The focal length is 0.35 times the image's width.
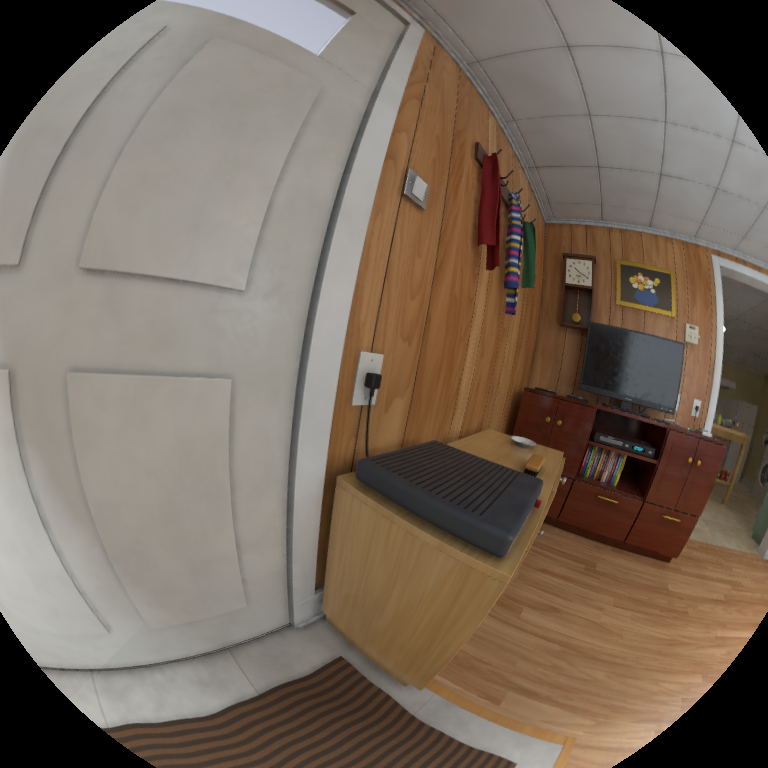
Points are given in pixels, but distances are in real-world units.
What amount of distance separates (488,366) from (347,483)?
2.739 feet

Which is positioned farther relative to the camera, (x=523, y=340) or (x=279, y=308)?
(x=523, y=340)

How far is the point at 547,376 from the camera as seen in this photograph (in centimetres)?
172.4

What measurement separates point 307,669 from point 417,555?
536 millimetres

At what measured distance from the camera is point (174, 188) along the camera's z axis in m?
0.213

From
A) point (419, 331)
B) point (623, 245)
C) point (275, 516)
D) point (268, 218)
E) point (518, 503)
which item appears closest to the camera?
point (268, 218)

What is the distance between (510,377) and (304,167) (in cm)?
141.0

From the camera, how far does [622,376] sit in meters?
1.225

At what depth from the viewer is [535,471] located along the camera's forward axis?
2.131 feet

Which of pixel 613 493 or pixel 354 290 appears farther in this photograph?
pixel 613 493

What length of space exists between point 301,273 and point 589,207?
2.134 m

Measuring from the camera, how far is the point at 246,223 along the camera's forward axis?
310 millimetres

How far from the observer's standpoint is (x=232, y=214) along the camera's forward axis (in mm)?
289

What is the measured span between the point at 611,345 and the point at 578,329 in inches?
12.50

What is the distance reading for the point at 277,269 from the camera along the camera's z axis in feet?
1.230

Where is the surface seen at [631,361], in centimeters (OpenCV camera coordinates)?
(155.7, -14.2, 118.0)

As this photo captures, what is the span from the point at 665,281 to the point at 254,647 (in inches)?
110.91

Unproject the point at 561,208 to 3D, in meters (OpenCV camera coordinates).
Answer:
(1.344, -1.329, 1.415)

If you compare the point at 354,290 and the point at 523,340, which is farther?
the point at 523,340

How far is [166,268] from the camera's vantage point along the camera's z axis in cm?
24.7

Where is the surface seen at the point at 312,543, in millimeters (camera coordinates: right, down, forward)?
(-164, 366, 528)

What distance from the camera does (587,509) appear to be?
109.6 cm

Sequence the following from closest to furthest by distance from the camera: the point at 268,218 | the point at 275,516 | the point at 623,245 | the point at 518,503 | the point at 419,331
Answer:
1. the point at 268,218
2. the point at 518,503
3. the point at 275,516
4. the point at 419,331
5. the point at 623,245
